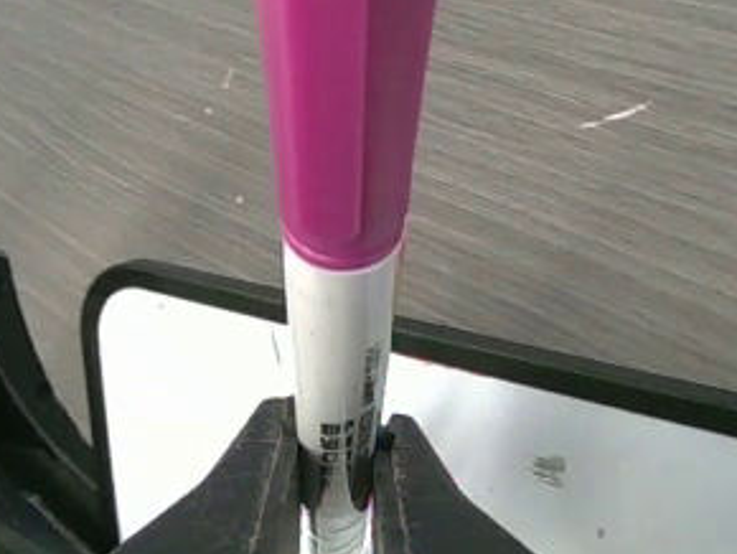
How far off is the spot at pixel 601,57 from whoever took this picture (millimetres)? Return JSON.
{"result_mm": 362}
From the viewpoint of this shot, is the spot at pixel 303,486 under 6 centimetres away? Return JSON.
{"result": false}
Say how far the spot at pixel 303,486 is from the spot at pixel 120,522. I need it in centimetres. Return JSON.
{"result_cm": 12.0}
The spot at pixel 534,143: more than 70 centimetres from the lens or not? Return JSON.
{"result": false}
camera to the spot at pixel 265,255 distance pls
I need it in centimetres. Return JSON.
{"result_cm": 40.4}
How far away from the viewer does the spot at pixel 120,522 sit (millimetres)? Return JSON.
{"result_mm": 239}
